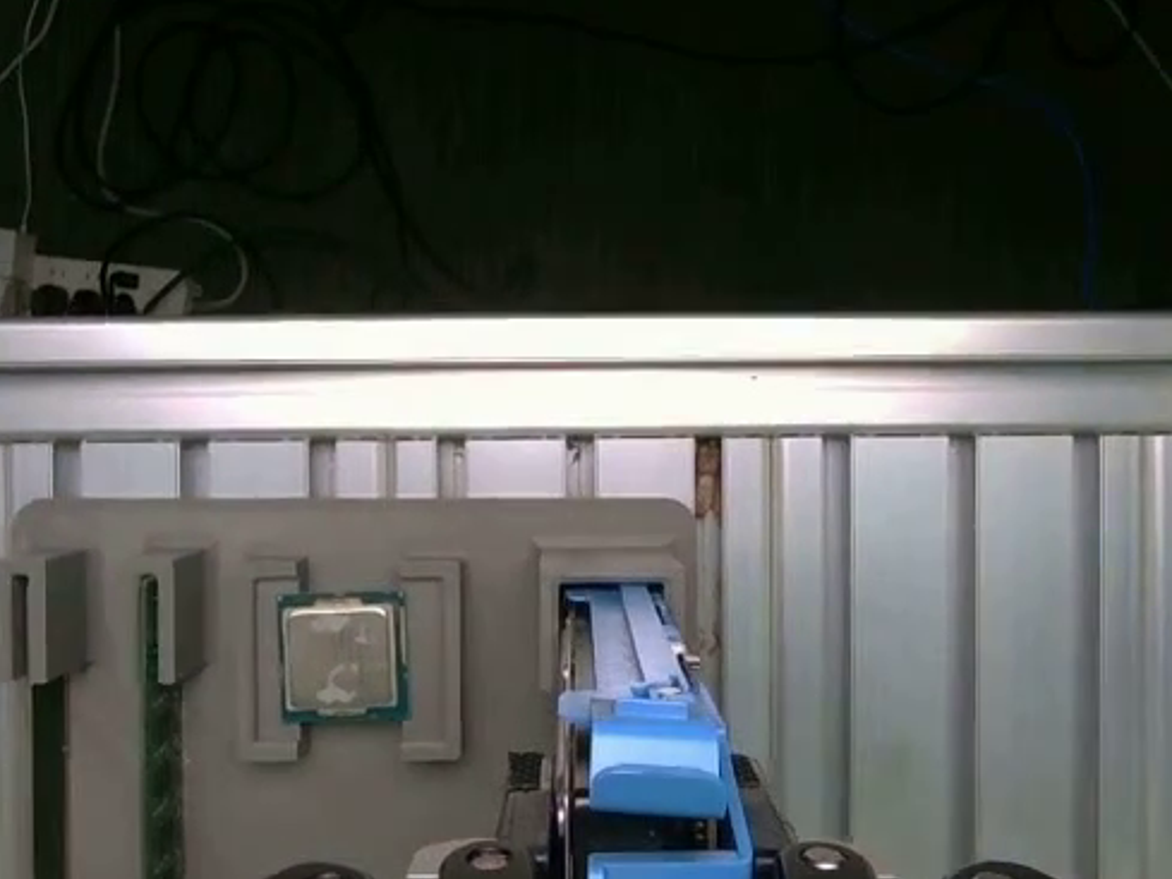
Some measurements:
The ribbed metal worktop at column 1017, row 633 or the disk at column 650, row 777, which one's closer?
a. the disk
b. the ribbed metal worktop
a.

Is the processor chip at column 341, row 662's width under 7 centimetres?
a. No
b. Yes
b.

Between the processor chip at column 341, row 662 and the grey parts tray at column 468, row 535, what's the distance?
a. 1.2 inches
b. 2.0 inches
b.

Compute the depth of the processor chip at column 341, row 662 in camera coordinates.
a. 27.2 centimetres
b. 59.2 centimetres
a.

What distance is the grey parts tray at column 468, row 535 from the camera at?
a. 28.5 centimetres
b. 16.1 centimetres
a.

